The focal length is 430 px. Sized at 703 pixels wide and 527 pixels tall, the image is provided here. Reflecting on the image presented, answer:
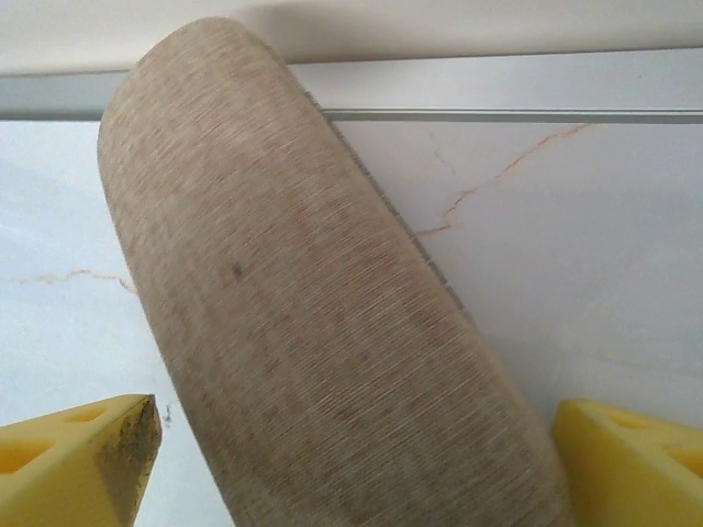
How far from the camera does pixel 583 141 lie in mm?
110

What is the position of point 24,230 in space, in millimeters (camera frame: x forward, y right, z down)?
(168, -127, -13)

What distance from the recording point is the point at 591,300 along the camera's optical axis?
100mm

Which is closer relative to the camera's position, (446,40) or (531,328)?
(531,328)

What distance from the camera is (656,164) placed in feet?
0.339

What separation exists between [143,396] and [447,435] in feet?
0.204

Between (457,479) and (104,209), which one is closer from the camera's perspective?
(457,479)

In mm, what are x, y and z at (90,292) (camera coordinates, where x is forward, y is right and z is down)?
(148, -89, 11)

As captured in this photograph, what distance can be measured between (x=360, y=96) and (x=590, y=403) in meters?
0.105

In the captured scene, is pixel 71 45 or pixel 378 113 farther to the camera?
pixel 71 45

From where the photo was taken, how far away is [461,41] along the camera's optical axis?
12.8cm

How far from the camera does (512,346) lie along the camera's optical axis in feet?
0.336

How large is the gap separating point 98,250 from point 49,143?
0.205ft

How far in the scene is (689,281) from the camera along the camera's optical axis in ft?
0.311

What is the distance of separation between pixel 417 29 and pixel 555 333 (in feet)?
0.315

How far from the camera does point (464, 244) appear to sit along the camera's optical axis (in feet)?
0.369

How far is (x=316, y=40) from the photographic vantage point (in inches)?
5.66
